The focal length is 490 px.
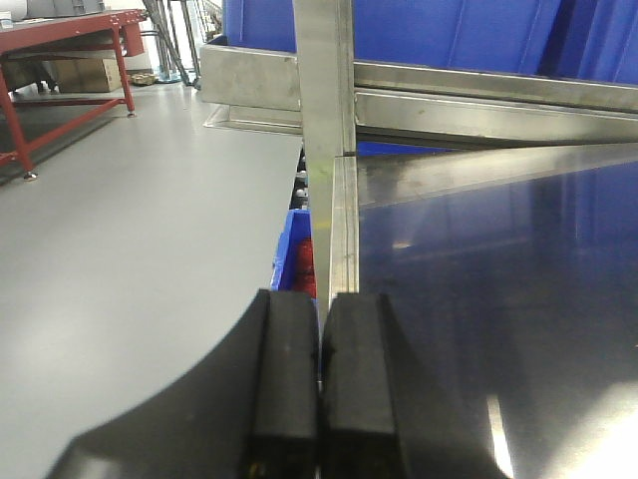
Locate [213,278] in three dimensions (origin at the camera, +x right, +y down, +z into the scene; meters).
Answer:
(-0.319, 0.208, 1.668)

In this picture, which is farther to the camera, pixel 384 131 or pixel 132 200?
pixel 132 200

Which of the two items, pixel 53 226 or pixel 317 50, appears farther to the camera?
pixel 53 226

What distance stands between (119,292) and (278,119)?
3.950 ft

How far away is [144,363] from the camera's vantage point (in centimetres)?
131.8

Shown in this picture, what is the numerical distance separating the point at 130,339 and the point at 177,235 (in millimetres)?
630

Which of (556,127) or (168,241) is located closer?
(556,127)

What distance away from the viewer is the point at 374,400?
79mm

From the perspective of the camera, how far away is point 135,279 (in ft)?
5.538

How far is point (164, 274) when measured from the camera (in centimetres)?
171.1

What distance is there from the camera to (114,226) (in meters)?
2.079

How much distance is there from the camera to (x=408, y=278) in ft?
1.225

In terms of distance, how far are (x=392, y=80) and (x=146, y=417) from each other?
58.9cm

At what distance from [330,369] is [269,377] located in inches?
0.43

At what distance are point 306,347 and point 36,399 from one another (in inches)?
54.15

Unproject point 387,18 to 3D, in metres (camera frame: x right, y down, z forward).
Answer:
(0.106, -0.264, 0.657)

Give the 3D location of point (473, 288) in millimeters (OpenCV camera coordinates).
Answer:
(121, 52, 361)

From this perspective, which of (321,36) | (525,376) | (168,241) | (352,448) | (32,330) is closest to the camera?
(352,448)

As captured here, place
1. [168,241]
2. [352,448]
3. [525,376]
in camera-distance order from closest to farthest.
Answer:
[352,448] < [525,376] < [168,241]

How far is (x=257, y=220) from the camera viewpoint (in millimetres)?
2051

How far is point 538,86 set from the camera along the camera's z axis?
0.608 m

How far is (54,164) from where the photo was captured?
2876 mm
